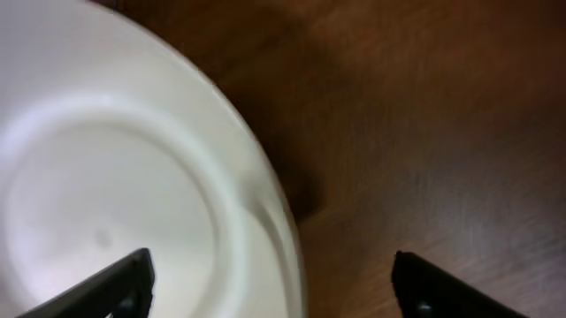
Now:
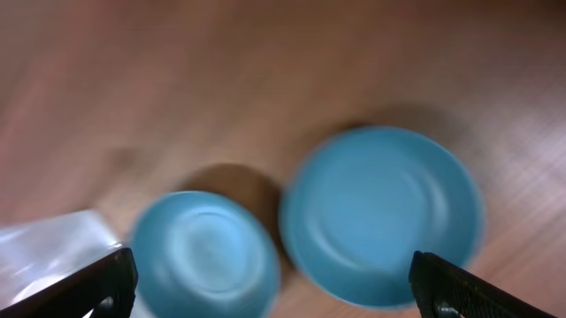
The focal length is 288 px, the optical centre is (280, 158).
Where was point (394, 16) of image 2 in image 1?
[532, 163]
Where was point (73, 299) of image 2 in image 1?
on the gripper
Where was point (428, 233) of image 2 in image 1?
out of view
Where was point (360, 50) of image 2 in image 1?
[424, 211]
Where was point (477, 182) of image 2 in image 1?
out of view
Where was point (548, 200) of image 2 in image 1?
out of view
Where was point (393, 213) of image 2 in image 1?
out of view
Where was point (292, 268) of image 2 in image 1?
out of view
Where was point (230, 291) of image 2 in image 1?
out of view
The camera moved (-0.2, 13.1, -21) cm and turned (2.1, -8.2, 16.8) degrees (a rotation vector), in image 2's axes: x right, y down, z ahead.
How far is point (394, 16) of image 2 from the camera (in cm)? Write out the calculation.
In image 1: (532, 163)
Lens distortion: small
With the camera's turn undone = (532, 163) rotated by (-2.1, 8.2, -16.8) degrees = (604, 84)
Parallax in x = 604 - 394 = 210 px
Pixels from centre = 604 - 280 = 324 px
Depth = (focal length * move right - pixels from centre * move ahead) / parallax = (288 * (-0.2) - 324 * (-21)) / 210 = (-57.6 - (-6804)) / 210 = 6746.4 / 210 = 32.1 cm
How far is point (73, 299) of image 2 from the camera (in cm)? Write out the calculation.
In image 1: it moves with the camera, so can't triangulate
Depth by eye ~ 6.5 cm
